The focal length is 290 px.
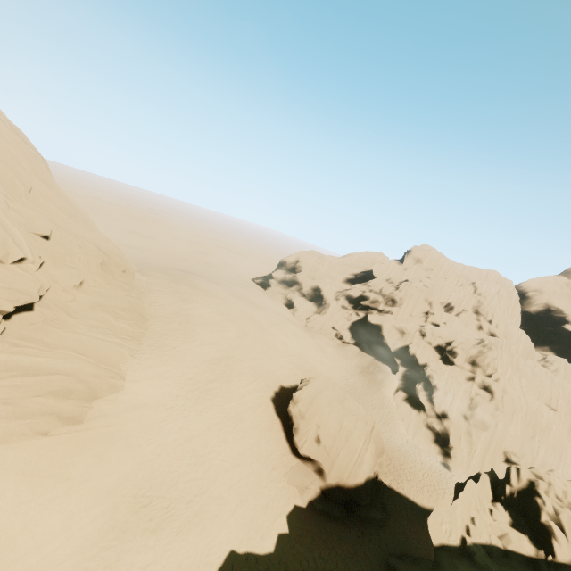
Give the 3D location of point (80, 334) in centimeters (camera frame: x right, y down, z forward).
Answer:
(-1391, 330, 1939)

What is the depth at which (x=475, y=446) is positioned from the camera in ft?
103

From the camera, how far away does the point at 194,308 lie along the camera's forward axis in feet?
116

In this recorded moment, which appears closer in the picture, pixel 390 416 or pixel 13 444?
pixel 13 444

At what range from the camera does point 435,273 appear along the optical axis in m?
68.9

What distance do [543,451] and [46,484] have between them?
4431 centimetres

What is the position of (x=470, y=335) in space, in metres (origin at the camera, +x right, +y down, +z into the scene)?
(33.19, 8.88, 51.19)

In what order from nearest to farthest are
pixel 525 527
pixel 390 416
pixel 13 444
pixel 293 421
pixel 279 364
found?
pixel 13 444 < pixel 525 527 < pixel 293 421 < pixel 279 364 < pixel 390 416

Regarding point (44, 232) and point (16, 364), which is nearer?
point (16, 364)

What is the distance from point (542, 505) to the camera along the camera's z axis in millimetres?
14594

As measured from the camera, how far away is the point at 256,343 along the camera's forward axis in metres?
35.8

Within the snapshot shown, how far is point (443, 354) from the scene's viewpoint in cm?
4609

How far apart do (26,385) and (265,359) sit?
22142 mm

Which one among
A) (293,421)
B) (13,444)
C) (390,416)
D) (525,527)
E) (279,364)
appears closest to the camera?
(13,444)

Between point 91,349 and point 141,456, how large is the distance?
7.74m

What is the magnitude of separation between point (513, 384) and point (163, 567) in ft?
143

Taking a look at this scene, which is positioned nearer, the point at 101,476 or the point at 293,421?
the point at 101,476

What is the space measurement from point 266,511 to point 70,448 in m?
12.2

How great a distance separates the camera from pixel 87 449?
15500 millimetres

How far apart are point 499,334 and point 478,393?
26.5 m

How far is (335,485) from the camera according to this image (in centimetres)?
2170

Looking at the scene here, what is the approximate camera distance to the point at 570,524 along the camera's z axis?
44.5 ft

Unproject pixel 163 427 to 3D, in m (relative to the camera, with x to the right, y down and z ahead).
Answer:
(-8.22, 9.61, 19.28)
